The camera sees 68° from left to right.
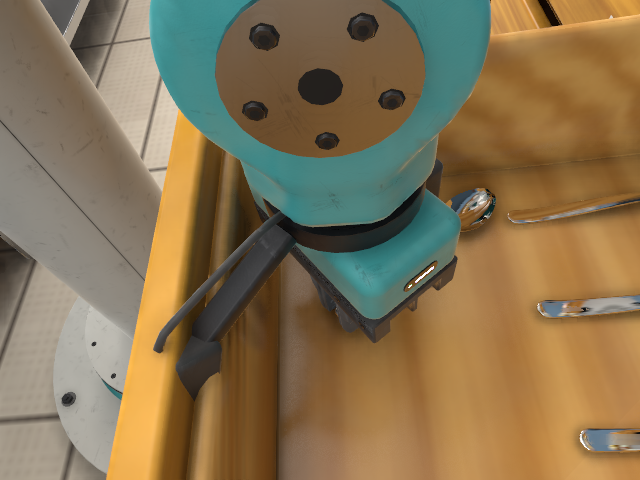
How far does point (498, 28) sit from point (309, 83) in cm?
64.1

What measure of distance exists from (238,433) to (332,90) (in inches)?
5.84

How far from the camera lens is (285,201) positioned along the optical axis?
16.2 cm

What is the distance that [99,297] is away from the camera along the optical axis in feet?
1.975

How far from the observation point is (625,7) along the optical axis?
1.170ft

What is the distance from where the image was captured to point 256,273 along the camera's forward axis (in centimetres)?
18.1

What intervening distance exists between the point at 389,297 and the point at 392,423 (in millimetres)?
109

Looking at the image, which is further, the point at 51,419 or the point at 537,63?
the point at 51,419

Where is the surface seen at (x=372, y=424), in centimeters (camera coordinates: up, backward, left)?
(-10.3, -26.5, -2.9)

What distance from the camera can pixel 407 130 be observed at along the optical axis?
0.130 m

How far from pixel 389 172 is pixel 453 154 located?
212mm

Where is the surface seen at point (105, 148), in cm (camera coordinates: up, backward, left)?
(9.3, -47.9, 21.7)

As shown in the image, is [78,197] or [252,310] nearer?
[252,310]

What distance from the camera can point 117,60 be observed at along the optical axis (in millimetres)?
1502

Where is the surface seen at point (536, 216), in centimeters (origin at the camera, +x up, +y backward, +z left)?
(1.6, -32.2, -14.7)

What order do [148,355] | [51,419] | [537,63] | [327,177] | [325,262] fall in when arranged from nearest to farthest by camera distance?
1. [327,177]
2. [148,355]
3. [325,262]
4. [537,63]
5. [51,419]

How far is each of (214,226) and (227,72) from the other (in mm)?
117

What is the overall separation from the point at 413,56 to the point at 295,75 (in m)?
0.027

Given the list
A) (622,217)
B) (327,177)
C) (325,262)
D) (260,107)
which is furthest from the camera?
(622,217)

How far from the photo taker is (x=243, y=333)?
0.222 metres

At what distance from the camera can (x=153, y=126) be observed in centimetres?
129.8

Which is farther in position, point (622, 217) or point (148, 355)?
point (622, 217)

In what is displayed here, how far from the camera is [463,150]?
0.334 m
